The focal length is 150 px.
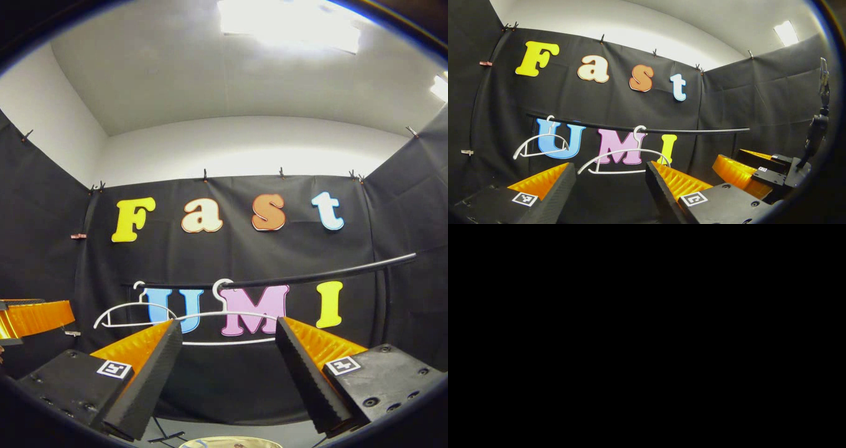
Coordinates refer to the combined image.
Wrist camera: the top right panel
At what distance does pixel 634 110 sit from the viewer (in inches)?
43.04

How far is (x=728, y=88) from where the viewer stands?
1.164 m

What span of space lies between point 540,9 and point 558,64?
51.98 inches

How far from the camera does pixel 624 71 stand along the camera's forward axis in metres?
1.111

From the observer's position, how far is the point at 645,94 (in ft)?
3.815

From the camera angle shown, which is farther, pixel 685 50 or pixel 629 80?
pixel 685 50

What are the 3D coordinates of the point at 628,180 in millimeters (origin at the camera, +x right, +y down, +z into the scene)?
(-108, 576, 989)

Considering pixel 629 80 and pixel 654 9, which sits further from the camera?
pixel 654 9

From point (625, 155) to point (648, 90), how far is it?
594mm

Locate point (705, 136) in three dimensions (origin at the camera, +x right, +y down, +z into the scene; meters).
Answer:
(0.520, 0.256, 1.246)

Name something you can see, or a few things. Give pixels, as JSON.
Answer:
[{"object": "rail", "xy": [685, 132]}]

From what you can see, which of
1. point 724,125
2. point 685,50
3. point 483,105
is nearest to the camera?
point 483,105

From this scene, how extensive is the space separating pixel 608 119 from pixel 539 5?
1.974m

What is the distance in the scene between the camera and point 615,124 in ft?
3.314

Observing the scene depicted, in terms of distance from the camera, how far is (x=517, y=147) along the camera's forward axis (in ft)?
2.184

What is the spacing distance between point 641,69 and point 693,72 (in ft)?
1.882

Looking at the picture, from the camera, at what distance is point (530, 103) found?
738 mm

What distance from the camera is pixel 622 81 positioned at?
3.570 feet
